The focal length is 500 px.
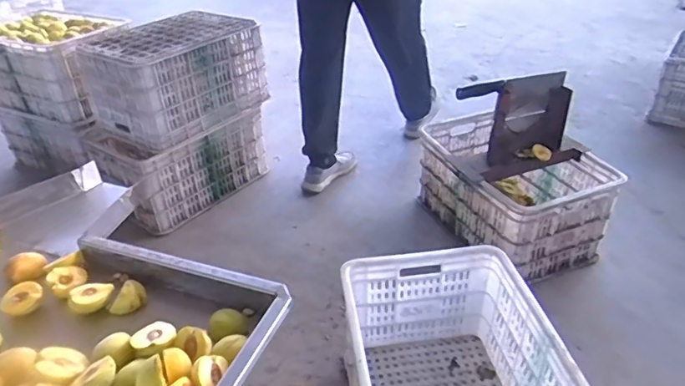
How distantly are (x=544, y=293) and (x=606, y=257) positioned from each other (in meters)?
0.222

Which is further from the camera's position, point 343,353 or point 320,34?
point 320,34

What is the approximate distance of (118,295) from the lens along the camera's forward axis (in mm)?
790

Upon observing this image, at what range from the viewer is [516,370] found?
3.317ft

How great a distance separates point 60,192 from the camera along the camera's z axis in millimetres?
1076

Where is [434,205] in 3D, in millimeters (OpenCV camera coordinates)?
(278, 36, 1506)

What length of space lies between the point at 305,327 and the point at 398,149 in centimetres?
83.6

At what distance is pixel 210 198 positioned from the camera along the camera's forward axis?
1.658 meters

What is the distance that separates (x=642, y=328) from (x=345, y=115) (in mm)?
1281

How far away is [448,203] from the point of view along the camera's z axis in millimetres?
1439

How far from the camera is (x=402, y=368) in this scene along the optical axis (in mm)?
1124

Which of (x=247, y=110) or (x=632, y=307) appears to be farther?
(x=247, y=110)

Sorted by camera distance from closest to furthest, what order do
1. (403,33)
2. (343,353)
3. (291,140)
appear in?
(343,353) < (403,33) < (291,140)

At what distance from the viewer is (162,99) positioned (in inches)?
55.79

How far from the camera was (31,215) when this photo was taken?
103.5cm

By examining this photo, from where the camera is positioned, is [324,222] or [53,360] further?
[324,222]

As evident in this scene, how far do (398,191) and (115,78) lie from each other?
929 mm

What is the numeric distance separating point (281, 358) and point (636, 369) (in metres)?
0.842

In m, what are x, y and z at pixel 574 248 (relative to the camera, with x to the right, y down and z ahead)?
(0.609, 0.146, 1.314)

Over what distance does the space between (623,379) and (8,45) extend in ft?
6.520

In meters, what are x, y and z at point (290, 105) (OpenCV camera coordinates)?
(-0.240, -0.402, 2.302)

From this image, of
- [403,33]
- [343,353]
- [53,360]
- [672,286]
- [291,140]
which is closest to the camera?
[53,360]

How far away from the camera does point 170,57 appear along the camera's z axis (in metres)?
1.399
